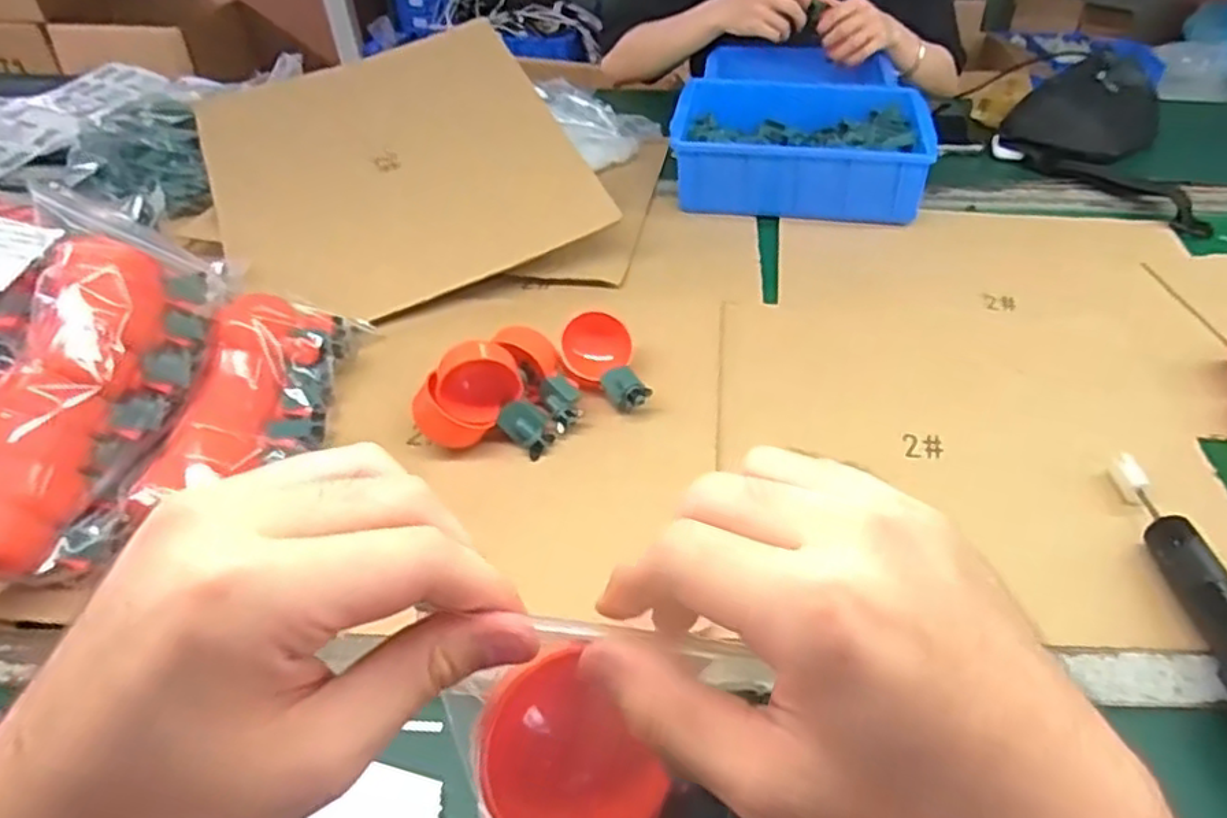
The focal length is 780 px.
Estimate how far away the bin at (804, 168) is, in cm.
95.8
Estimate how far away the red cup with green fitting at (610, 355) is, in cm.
65.4
